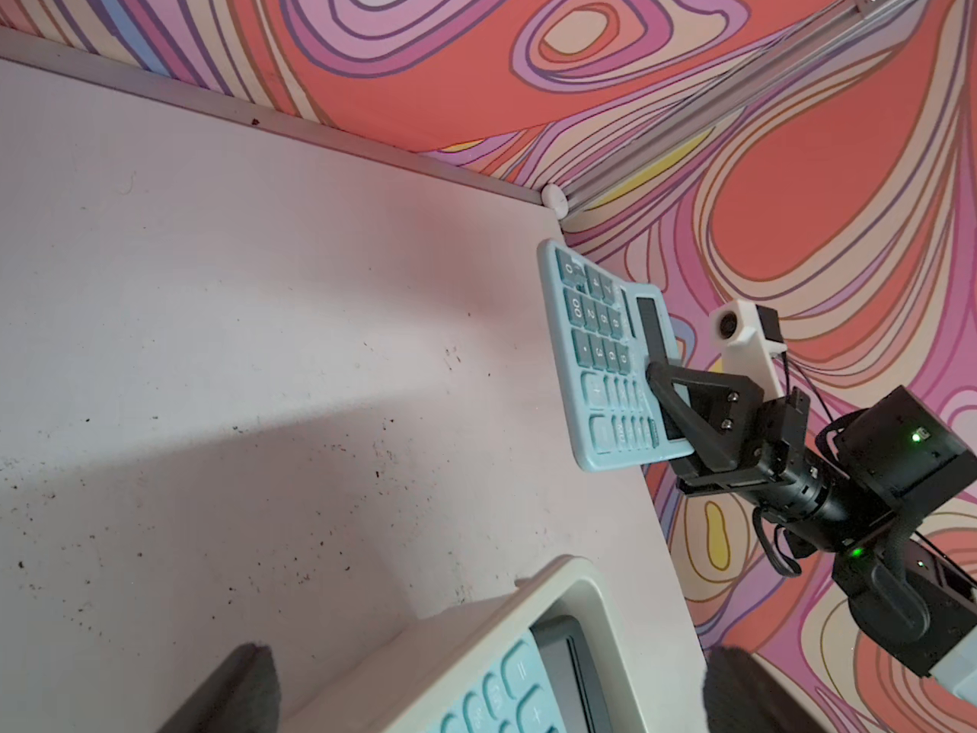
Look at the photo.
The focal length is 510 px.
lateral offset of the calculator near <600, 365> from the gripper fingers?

Right 1.8 in.

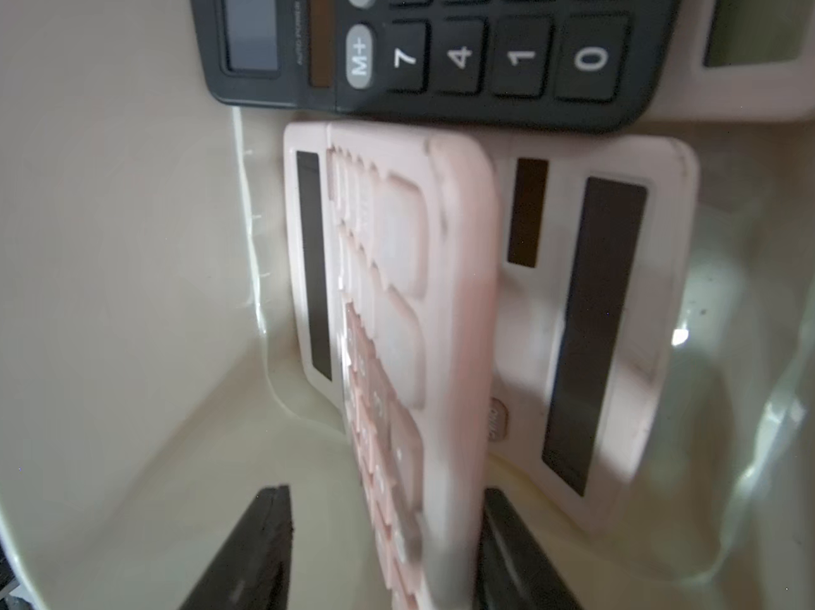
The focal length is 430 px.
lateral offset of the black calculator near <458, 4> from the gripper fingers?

Right 0.7 in.

